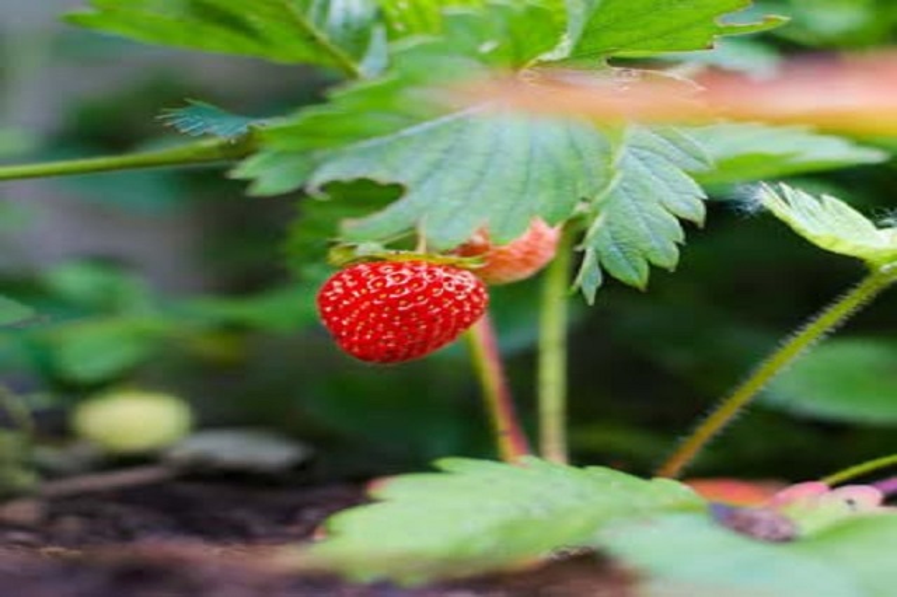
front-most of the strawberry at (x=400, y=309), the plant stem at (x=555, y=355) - the strawberry
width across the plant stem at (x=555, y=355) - 0.005 m
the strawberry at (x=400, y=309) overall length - 0.027 m
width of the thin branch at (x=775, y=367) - 0.003 m
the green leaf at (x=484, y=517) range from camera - 0.340 m
